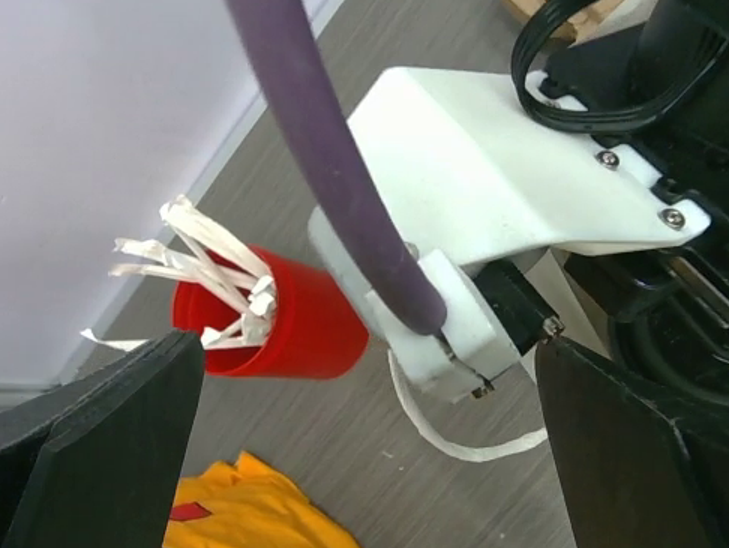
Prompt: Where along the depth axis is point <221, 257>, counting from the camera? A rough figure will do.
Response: Relative to the camera, point <221, 257> sits at a depth of 49 centimeters.

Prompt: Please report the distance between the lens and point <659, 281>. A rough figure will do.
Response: The range from the camera to point <659, 281> is 13 centimeters.

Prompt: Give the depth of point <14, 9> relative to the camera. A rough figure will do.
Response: From the viewpoint of this photo, point <14, 9> is 49 centimeters away.

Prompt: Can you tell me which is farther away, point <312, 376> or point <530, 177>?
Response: Comparing how far point <312, 376> and point <530, 177> are from the camera, the farther is point <312, 376>.

